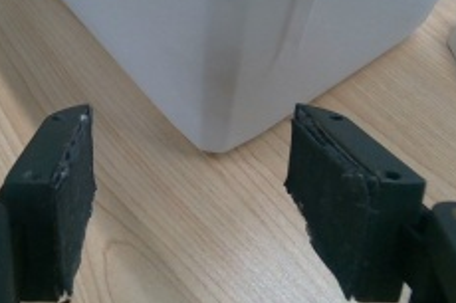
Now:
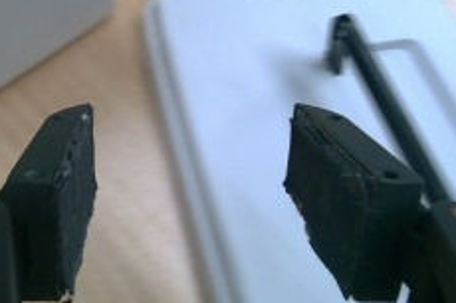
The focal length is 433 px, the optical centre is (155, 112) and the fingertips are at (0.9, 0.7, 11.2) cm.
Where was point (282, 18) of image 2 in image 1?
out of view
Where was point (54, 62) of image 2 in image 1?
[366, 73]
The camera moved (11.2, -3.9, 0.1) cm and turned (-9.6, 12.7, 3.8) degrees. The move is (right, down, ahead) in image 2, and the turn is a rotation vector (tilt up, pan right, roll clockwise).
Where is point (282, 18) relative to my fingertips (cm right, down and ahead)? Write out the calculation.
Same point in image 1: out of view, so can't triangulate
Depth ≈ 23.4 cm
Right of the camera = (x − centre x) × depth ÷ focal length = (282 − 155) × 23.4 ÷ 433 = 6.9 cm
Down from the camera = (y − centre y) × depth ÷ focal length = (18 − 112) × 23.4 ÷ 433 = -5.1 cm
From the fingertips = (right, down, depth) − fingertips = (6.9, -5.1, 23.4) − (0.9, 0.7, 11.2) = (6.0, -5.8, 12.2) cm
Between the fingers? no
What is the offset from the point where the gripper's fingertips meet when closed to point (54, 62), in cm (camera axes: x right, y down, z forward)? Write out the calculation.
Same point in image 1: (366, 73)
Lens distortion: small
Corrected for the turn = (366, 73) rotated by (9.6, -12.7, -3.8) degrees = (256, -7)
Disparity in x = 256 − 54 = 202 px
Pixels from centre = 256 − 155 = 101 px
Depth = (focal length × move right − pixels from centre × move ahead) ÷ disparity = (433 × 11.2 − 101 × 0.1) ÷ 202 = (4849.6 − 10.1) ÷ 202 = 4839.5 ÷ 202 = 24.0 cm
Right of the camera = (x − centre x) × depth ÷ focal length = (54 − 155) × 24.0 ÷ 433 = -5.6 cm
Down from the camera = (y − centre y) × depth ÷ focal length = (62 − 112) × 24.0 ÷ 433 = -2.8 cm
From the fingertips = (right, down, depth) − fingertips = (-5.6, -2.8, 24.0) − (0.9, 0.7, 11.2) = (-6.5, -3.5, 12.8) cm
Between the fingers? no
